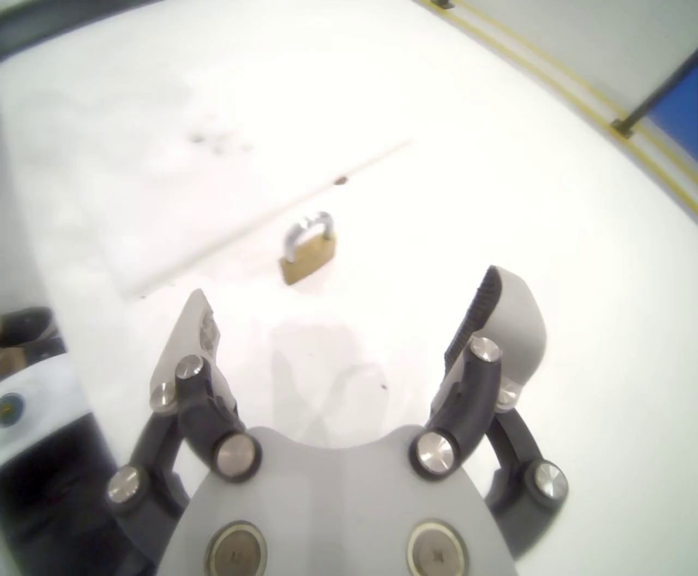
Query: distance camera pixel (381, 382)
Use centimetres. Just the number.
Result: 18.1
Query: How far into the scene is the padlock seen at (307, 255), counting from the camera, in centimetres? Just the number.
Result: 18.8
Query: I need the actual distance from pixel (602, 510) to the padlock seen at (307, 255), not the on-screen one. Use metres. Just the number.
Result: 0.279
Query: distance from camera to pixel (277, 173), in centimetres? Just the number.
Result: 24.1
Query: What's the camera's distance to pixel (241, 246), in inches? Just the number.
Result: 8.2
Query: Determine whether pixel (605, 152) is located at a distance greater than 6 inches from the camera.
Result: Yes.
